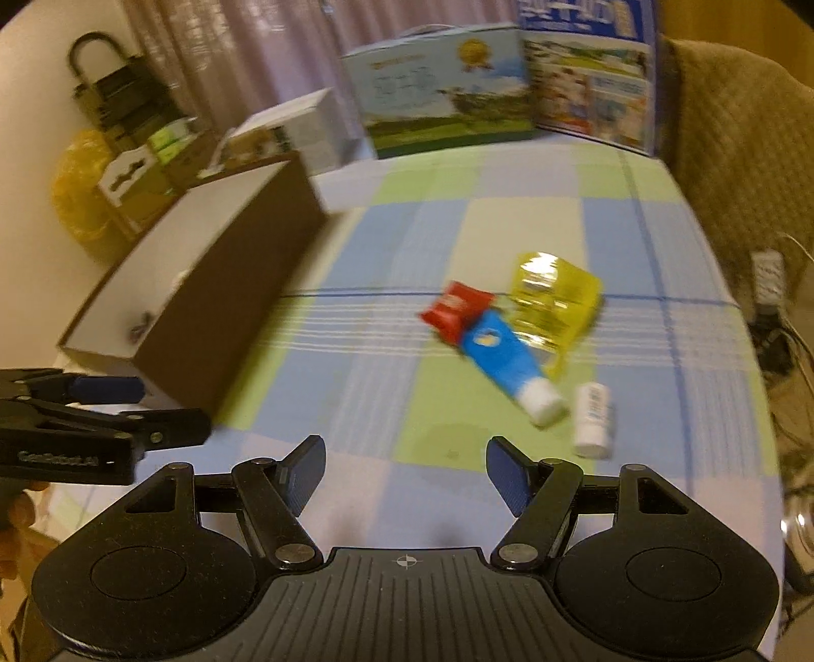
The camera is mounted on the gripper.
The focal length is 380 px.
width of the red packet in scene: 3.7 centimetres
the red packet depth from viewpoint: 31.9 centimetres
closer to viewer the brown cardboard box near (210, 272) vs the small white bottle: the small white bottle
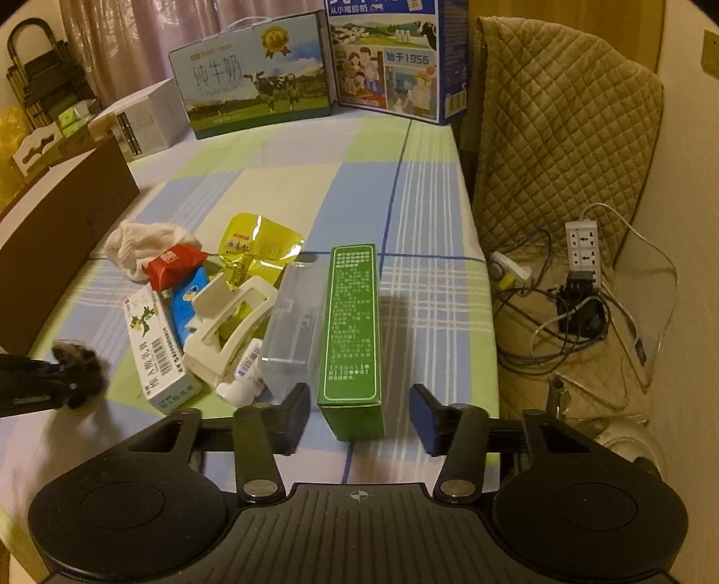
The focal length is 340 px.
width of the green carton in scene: 3.1 centimetres
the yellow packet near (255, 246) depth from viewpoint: 28.0 centimetres
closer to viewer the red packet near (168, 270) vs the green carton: the green carton
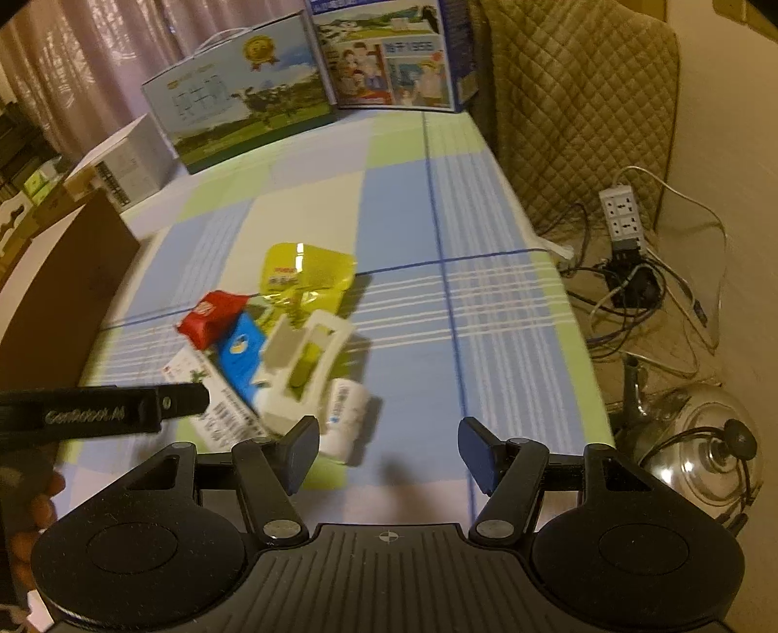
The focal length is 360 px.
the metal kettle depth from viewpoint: 28.6 centimetres
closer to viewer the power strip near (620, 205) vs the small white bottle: the small white bottle
